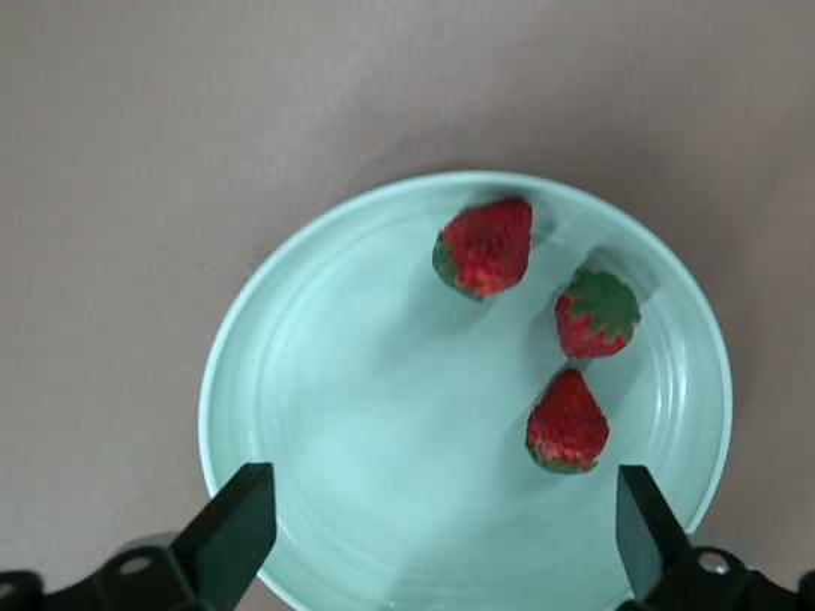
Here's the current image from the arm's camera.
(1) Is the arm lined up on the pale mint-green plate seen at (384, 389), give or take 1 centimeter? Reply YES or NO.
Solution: NO.
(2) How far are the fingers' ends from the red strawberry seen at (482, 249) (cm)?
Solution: ~7.4 centimeters.
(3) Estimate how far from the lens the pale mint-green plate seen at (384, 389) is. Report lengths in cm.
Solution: ~23.1 centimeters.
